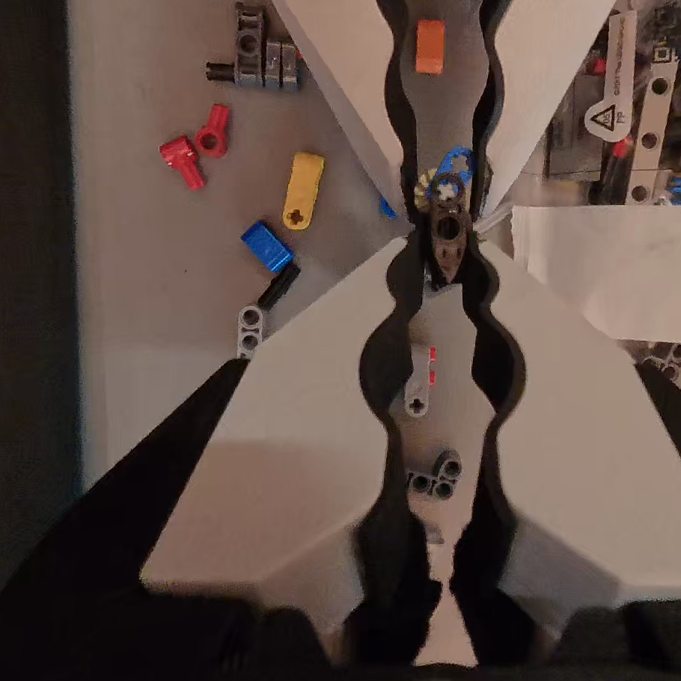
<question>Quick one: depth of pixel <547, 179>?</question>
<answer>18.1 centimeters</answer>
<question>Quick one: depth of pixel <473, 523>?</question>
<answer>20.4 centimeters</answer>
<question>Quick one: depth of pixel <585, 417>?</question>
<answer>8.0 centimeters</answer>
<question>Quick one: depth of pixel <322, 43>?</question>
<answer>11.6 centimeters</answer>
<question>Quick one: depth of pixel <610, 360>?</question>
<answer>8.9 centimeters</answer>
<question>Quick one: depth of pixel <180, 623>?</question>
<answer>6.5 centimeters</answer>
